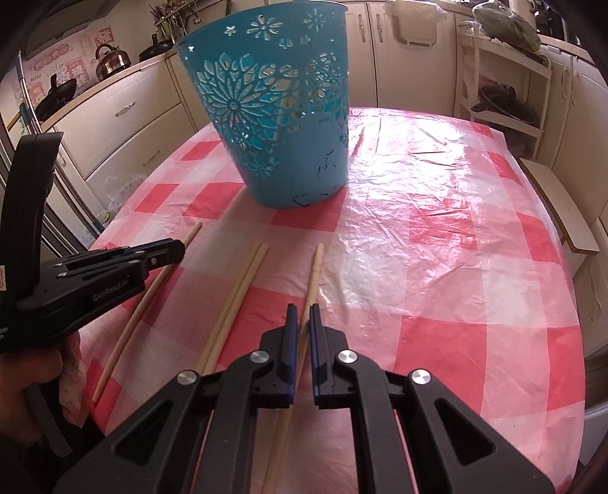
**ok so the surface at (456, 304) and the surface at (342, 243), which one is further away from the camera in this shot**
the surface at (342, 243)

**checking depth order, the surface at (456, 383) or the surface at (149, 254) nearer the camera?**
the surface at (456, 383)

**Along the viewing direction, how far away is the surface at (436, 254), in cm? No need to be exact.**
14 centimetres

